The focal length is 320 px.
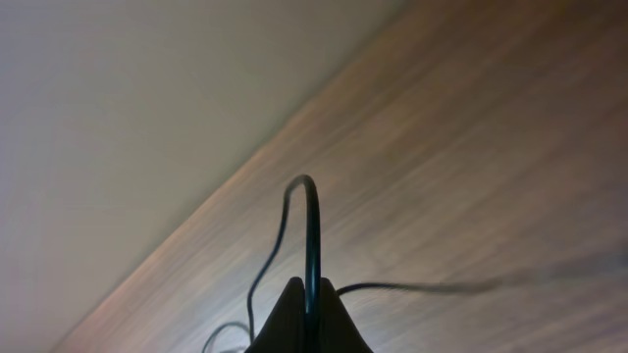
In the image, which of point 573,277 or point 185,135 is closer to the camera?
point 573,277

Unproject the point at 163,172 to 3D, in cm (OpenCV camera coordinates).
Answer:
(-28.0, -0.7, 60.3)

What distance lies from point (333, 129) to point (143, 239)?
495mm

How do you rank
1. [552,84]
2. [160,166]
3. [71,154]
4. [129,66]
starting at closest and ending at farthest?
[552,84] → [129,66] → [71,154] → [160,166]

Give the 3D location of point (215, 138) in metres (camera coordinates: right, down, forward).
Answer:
(-0.180, -0.069, 0.600)

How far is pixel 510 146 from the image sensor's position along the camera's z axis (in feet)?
1.249

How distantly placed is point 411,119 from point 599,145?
0.699 feet

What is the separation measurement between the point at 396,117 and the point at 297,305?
447mm

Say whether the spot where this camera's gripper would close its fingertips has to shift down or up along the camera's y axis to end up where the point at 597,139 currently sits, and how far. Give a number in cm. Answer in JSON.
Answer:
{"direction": "up", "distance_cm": 7.3}

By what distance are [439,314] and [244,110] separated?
44.5cm

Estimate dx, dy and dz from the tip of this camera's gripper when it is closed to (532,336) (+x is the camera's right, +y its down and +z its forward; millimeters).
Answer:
(221, 126, 219)

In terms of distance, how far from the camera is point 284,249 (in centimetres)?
52.3

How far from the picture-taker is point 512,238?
13.78 inches

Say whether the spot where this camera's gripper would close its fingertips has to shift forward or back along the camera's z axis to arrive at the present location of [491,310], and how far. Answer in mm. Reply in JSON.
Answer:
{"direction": "forward", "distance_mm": 245}

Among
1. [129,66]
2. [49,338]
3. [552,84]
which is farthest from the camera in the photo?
[49,338]

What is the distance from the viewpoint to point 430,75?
47.4cm

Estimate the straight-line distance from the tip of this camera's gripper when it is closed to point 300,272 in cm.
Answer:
41.1

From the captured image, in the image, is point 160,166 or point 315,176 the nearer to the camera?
point 315,176

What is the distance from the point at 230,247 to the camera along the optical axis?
59.3 centimetres

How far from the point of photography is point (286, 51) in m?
0.532

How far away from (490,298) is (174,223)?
622mm

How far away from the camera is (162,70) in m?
0.468

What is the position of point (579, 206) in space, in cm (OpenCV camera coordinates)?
(27.8, 3.2, 32.6)

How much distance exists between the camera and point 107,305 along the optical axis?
0.768 metres

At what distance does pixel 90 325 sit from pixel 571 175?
3.313ft

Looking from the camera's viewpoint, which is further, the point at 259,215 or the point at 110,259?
the point at 110,259

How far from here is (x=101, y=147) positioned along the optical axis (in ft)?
1.685
